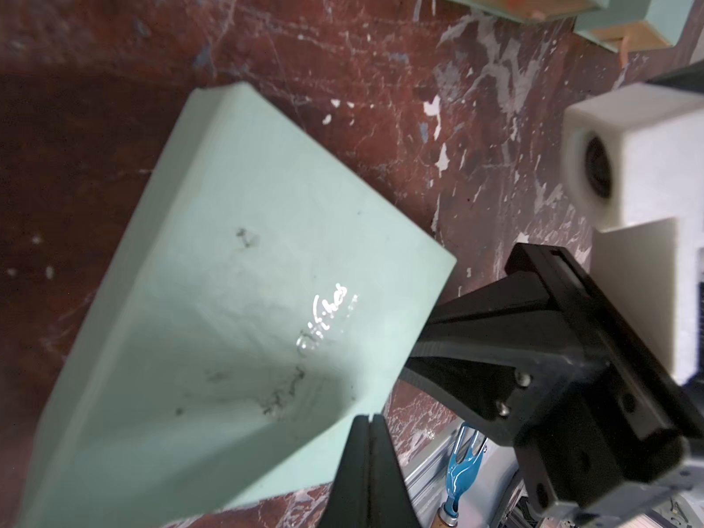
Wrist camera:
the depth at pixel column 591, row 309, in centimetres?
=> Depth: 11.6 centimeters.
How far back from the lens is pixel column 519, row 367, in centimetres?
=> Looks like 10.9 centimeters.
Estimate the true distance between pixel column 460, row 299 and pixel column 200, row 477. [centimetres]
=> Approximately 10.7 centimeters.
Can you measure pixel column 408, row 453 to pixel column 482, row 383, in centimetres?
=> Around 12.3 centimeters, point to point.
